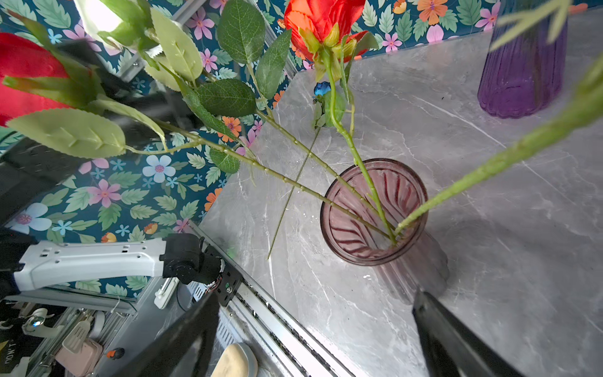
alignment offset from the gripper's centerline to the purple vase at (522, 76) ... 30.9 cm right, then 7.8 cm up
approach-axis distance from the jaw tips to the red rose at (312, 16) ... 15.5 cm
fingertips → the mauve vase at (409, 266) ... 15.5 cm
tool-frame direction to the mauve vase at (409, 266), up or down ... down
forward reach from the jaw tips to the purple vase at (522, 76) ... 27.9 cm
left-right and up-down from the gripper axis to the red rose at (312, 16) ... 0.0 cm left, then 12.4 cm up
